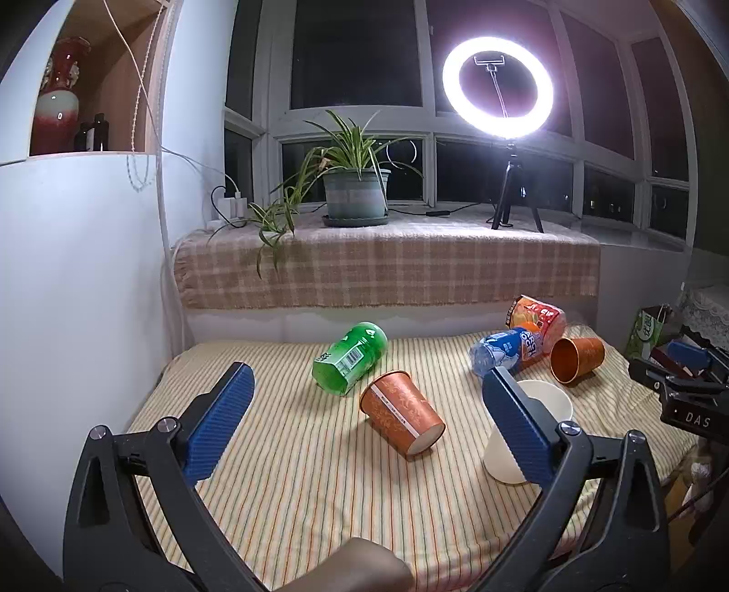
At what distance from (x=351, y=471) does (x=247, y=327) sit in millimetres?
370

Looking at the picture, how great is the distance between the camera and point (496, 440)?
23.2cm

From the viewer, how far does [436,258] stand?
18.94 inches

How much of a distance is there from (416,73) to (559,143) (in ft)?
2.689

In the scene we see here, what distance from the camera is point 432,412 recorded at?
0.886 feet

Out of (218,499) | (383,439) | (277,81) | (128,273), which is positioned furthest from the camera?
(277,81)

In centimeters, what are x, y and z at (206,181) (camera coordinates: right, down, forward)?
(-40.2, -27.4, 59.2)

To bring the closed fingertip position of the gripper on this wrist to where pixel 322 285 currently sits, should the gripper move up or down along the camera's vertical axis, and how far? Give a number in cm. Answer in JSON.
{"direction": "up", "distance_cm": 4.2}

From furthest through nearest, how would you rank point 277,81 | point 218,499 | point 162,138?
point 277,81 → point 162,138 → point 218,499

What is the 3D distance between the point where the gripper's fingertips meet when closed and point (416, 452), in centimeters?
19.8

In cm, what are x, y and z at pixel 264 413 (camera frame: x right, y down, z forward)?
(-13.4, 16.6, 33.2)

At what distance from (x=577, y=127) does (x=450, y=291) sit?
4.773 feet

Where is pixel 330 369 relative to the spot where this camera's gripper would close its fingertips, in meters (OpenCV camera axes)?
(-0.046, 0.071, 0.227)

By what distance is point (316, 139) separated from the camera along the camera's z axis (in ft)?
3.528

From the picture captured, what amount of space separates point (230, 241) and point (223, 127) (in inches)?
17.36

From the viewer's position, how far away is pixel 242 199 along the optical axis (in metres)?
0.657

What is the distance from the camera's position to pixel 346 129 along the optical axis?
50.1 cm

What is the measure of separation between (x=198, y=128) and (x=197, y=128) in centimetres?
1.1

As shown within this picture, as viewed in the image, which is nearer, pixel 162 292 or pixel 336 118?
pixel 162 292

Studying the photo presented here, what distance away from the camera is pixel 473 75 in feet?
1.504

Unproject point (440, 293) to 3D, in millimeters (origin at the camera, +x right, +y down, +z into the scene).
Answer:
(137, 7, 503)

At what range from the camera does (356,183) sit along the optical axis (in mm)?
526

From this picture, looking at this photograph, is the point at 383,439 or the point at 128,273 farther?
the point at 128,273

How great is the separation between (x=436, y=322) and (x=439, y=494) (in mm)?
347

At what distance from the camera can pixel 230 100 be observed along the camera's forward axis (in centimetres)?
78.6

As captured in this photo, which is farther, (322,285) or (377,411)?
(322,285)

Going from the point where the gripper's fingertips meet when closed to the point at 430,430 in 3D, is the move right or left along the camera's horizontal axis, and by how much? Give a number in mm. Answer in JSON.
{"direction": "right", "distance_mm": 66}
